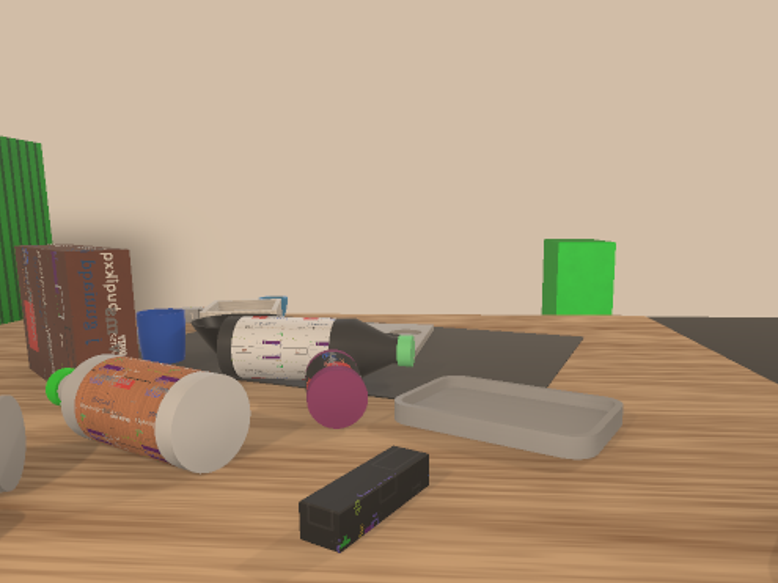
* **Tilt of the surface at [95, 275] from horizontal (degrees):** 90°
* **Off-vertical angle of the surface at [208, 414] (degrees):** 0°
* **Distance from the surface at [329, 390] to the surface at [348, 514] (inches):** 7 in
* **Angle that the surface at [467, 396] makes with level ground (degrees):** 1°
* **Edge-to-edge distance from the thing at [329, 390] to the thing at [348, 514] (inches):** 4 in
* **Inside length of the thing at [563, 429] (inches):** 6 in
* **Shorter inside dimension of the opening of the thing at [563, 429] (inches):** 4 in
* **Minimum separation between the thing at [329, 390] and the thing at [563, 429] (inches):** 1 in
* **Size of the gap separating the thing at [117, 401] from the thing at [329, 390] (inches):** 2 in
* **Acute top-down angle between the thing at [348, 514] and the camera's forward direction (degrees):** 33°
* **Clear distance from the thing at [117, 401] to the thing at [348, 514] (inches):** 4 in
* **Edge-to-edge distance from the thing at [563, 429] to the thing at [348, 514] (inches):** 3 in
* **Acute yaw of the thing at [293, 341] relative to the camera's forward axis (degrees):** 80°
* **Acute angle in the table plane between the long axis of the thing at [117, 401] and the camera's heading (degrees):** 57°
